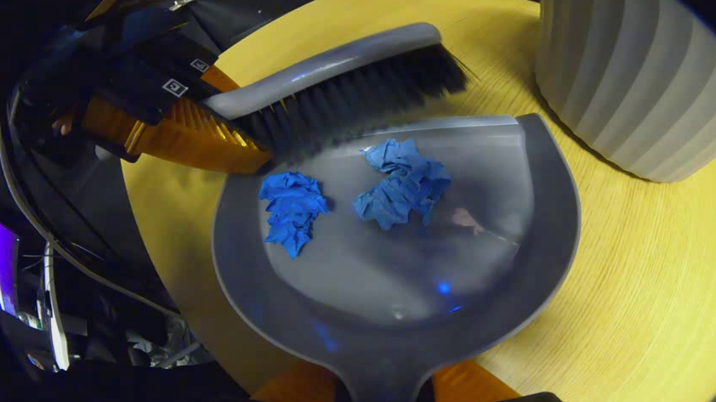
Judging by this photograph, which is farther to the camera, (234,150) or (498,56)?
(498,56)

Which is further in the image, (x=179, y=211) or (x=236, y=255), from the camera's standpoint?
(x=179, y=211)

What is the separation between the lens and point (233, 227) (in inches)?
5.87

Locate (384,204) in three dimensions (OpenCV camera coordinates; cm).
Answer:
(1.5, 0.2, 15.2)

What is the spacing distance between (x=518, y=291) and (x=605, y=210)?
3.47 inches

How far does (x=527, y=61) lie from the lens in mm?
185

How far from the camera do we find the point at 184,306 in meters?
0.193

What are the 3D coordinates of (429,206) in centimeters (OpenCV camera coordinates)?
(3.9, 0.3, 14.6)

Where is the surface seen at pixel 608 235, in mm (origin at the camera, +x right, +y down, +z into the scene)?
(146, 19, 108)

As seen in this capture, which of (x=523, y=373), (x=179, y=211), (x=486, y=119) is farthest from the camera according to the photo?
(x=179, y=211)

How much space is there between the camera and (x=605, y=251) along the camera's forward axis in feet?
0.345

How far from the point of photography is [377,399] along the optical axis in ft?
0.238

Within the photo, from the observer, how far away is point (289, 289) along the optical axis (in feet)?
0.480

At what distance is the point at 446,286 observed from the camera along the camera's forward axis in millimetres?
128

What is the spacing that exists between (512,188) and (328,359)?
13.7 centimetres

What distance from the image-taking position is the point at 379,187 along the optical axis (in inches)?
6.14

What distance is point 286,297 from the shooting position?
0.458ft

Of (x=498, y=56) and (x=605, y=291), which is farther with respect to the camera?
(x=498, y=56)

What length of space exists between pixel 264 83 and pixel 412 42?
0.255 ft

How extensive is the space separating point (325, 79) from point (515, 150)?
118mm

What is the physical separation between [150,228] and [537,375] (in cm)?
37.6

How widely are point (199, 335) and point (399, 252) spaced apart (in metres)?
0.189

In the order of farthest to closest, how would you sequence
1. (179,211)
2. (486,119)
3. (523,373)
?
1. (179,211)
2. (486,119)
3. (523,373)
